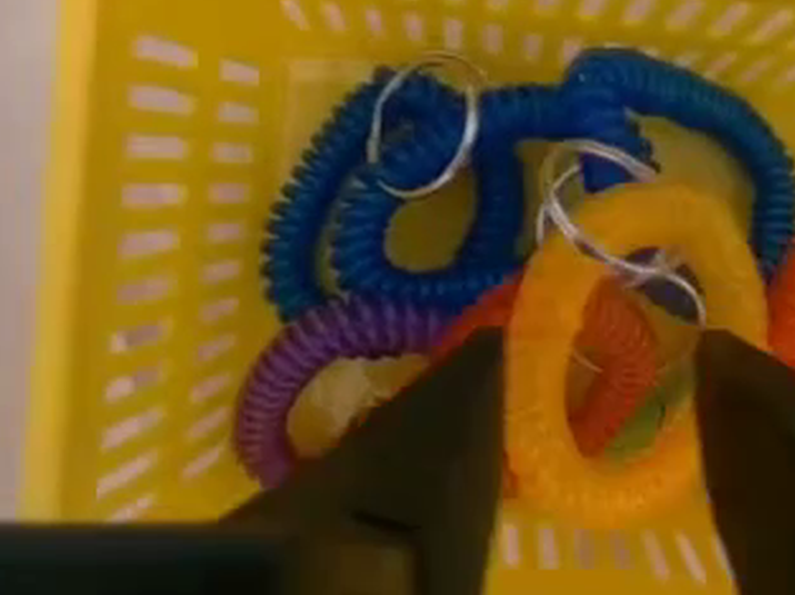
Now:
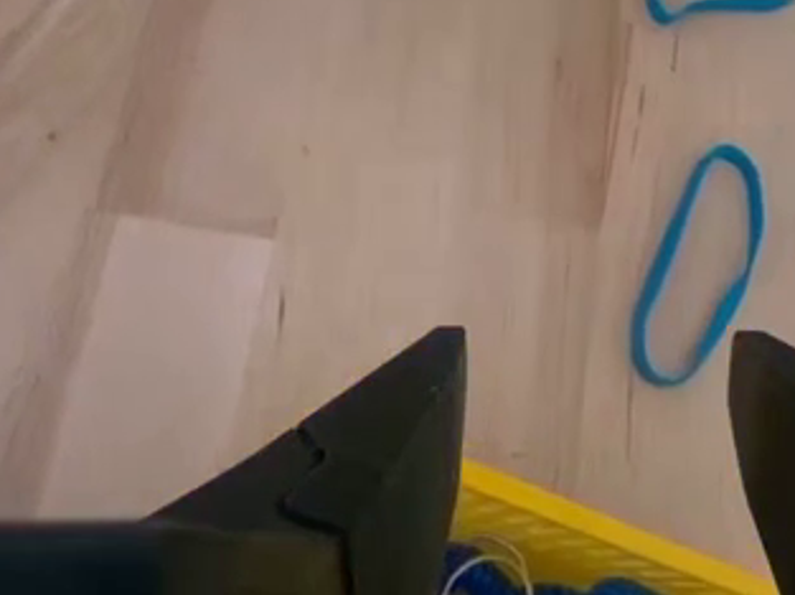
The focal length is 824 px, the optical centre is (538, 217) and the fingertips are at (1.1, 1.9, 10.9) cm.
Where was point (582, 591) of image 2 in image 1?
[558, 80]
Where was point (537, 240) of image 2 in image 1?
out of view
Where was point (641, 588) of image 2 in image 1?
[643, 59]
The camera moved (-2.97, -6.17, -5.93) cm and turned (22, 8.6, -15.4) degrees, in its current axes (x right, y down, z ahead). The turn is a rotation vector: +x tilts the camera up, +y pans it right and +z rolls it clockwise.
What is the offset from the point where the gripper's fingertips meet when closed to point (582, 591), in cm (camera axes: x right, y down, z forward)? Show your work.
Match in image 1: (558, 80)
Lens distortion: small
With the camera's turn undone = (558, 80) rotated by (-22, -8.6, 15.4) degrees = (426, 391)
Disparity in y = 391 - 591 = -200 px
Pixels from centre = 391 - 217 = 174 px
Depth = (focal length * move down - pixels from centre * move ahead) / disparity = (824 * (-6.17) - 174 * (-5.93)) / (-200) = (-5084.08 - (-1031.82)) / (-200) = -4052.26 / (-200) = 20.3 cm
Right of the camera = (x - centre x) * depth / focal length = (582 - 538) * 20.3 / 824 = 1.1 cm
Down from the camera = (y - centre y) * depth / focal length = (591 - 217) * 20.3 / 824 = 9.2 cm
From the fingertips = (right, down, depth) - fingertips = (1.1, 9.2, 20.3) - (1.1, 1.9, 10.9) = (0.0, 7.3, 9.4) cm
Would the fingertips close on that exact spot? no
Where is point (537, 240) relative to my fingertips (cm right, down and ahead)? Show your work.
Match in image 1: out of view, so can't triangulate
Estimated depth ~ 24.5 cm
Right of the camera = (x - centre x) * depth / focal length = (537 - 538) * 24.5 / 824 = 0.0 cm
Down from the camera = (y - centre y) * depth / focal length = (240 - 217) * 24.5 / 824 = 0.7 cm
From the fingertips = (right, down, depth) - fingertips = (0.0, 0.7, 24.5) - (1.1, 1.9, 10.9) = (-1.1, -1.2, 13.6) cm
Would the fingertips close on that exact spot? no
